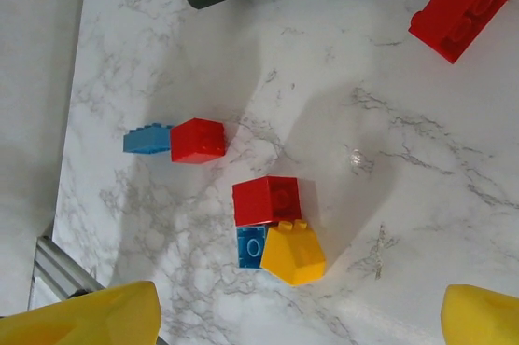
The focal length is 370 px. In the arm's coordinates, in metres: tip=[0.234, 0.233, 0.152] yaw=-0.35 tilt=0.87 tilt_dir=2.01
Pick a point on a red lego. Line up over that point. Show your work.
Red lego: at (198, 140)
Spot straight below the gripper: (466, 254)
Gap right in the picture ≈ -0.203 m
Gap up in the picture ≈ 0.083 m
Picture right, in the arm's axes = (cos(yaw), sin(yaw)) = (cos(-0.35), sin(-0.35)) = (0.939, -0.343)
Picture up, in the arm's axes = (-sin(yaw), cos(yaw)) = (0.343, 0.939)
Move = gap right * picture right + gap up * picture up = -0.203 * (0.939, -0.343) + 0.083 * (0.343, 0.939) = (-0.162, 0.148) m
Goal = tip + move = (0.234, 0.233) + (-0.162, 0.148) = (0.072, 0.381) m
Distance to move = sqrt((-0.162)^2 + 0.148^2) = 0.219 m
Lined up before the move (within 0.02 m)? 0.219 >= 0.02, so no
